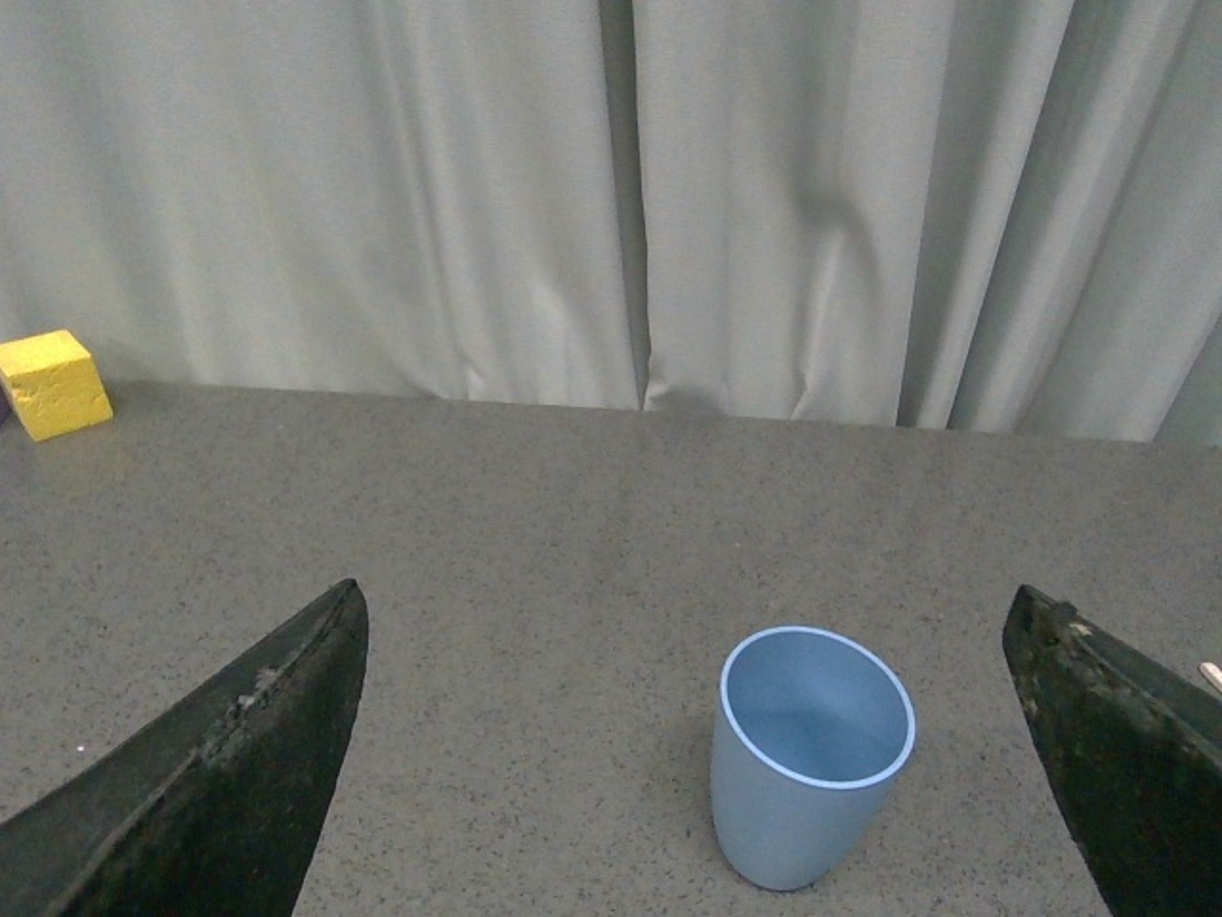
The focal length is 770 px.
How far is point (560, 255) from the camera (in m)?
0.620
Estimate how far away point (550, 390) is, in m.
0.696
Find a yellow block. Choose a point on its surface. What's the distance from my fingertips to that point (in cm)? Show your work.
Where the fingertips would meet: pixel (687, 608), depth ≈ 10.2 cm
Yellow block: pixel (54, 384), depth ≈ 60.2 cm
Forward = object depth − fingertip depth = 60.2 − 10.2 = 50.0 cm
Right of the fingertips ≈ -45.4 cm
Down from the fingertips ≈ -8.6 cm
Straight-line distance = √(forward² + right² + down²) = √(50.0² + (-45.4)² + (-8.6)²) = 68.1 cm
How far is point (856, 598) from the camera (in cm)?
51.2
